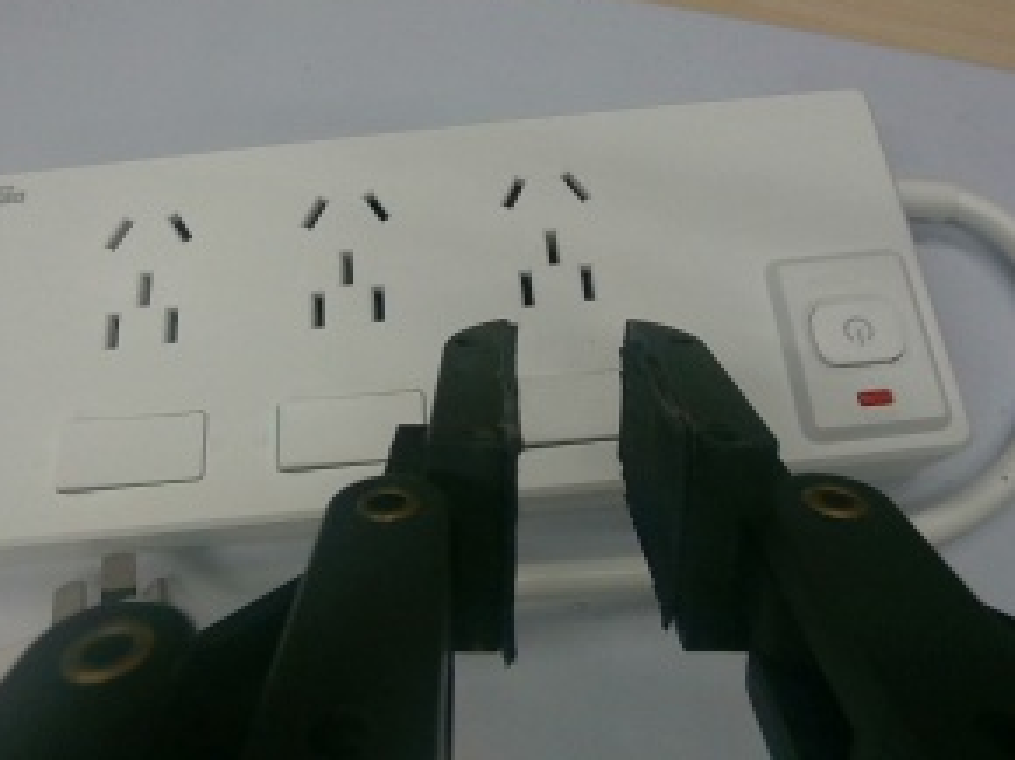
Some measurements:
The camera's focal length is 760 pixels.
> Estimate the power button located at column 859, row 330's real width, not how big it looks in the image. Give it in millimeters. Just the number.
18
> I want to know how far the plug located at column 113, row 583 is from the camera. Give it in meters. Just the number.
0.151
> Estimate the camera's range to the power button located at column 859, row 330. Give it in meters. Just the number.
0.152
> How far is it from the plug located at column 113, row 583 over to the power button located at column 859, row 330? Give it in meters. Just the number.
0.157
